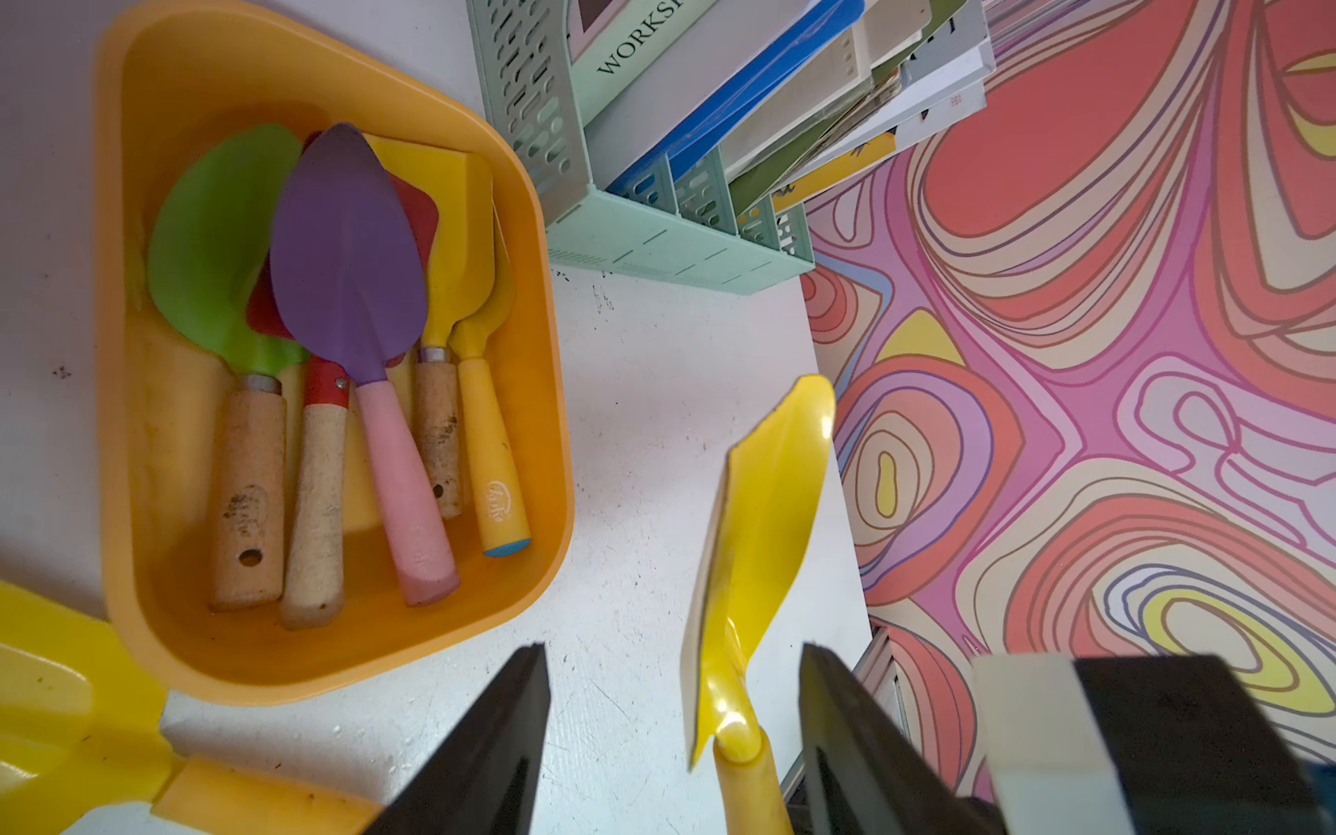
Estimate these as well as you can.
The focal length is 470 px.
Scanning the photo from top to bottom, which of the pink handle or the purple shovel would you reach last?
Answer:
the pink handle
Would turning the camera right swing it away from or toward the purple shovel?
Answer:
away from
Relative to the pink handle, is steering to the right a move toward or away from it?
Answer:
away from
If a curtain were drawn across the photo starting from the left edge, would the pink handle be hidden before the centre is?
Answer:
yes
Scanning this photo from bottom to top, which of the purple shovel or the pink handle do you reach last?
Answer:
the purple shovel
